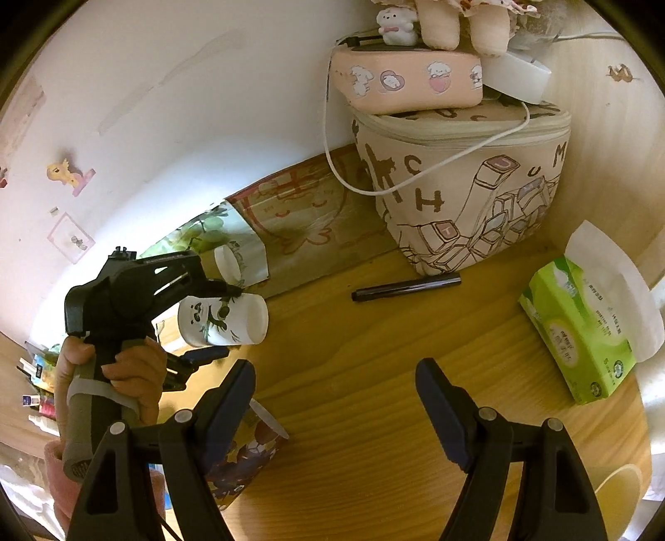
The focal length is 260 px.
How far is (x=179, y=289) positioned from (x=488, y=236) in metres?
0.284

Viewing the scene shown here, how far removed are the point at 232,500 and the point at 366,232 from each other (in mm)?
321

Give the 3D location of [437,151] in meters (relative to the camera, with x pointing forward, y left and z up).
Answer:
(0.132, -0.062, 0.088)

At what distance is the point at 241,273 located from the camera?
0.319m

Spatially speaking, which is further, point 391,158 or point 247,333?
point 247,333

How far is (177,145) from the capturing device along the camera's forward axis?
0.616 ft

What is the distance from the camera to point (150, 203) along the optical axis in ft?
0.734

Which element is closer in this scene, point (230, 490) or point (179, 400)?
point (230, 490)

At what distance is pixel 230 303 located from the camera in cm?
23.6

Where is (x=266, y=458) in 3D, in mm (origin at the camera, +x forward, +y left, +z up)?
(174, 58, -136)

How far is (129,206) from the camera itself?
213mm

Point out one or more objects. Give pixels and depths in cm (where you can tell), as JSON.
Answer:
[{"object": "black pen", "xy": [405, 287], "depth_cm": 24.7}, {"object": "lettered pouch", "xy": [461, 200], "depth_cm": 16.8}, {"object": "tabletop", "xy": [374, 375], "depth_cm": 22.3}, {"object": "green tissue pack", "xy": [578, 329]}]

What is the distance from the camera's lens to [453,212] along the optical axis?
0.580ft

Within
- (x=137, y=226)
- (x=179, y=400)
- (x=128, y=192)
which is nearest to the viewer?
(x=128, y=192)

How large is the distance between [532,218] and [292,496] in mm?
371

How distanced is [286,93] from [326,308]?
0.225m

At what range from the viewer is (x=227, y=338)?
9.23 inches

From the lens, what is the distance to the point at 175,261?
0.563 feet
